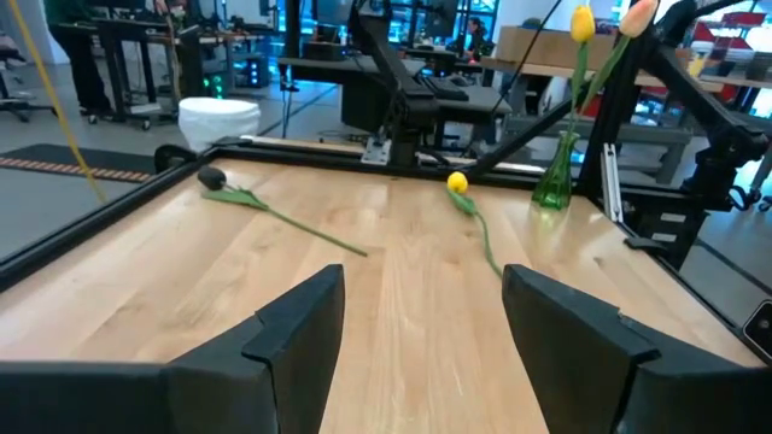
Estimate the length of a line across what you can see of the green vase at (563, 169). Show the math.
True size ≈ 13.0 cm
Opposite edges: (547, 207), (578, 137)
Size in pixels = √((578 - 547)² + (207 - 137)²) = 77 px
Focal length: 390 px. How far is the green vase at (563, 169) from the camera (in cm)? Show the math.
Depth = focal length × true size / size in pixels = 390 × 13.0 / 77 = 65.8 cm
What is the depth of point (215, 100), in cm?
256.9
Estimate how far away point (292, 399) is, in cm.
6.7
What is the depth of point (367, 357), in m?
0.338
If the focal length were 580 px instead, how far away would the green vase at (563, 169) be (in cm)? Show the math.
Depth = focal length × true size / size in pixels = 580 × 13.0 / 77 = 97.9 cm
